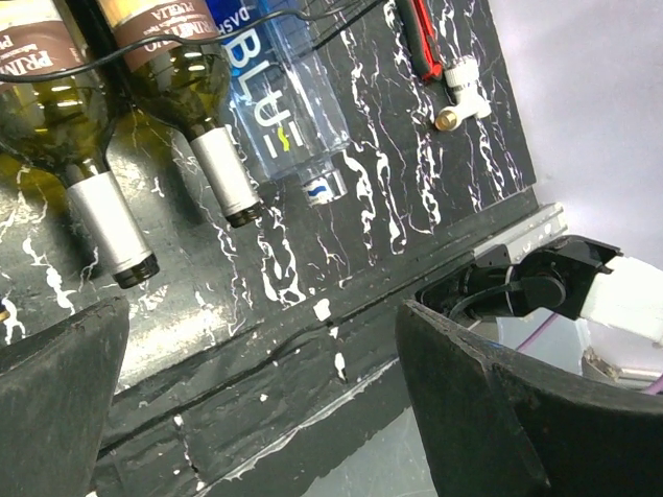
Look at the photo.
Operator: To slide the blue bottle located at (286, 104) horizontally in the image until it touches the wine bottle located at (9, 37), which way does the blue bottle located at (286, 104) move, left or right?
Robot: left
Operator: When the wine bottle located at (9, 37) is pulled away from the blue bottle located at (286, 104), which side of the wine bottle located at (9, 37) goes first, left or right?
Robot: left
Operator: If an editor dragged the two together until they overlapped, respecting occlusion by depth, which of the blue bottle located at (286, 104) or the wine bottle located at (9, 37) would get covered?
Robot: the blue bottle
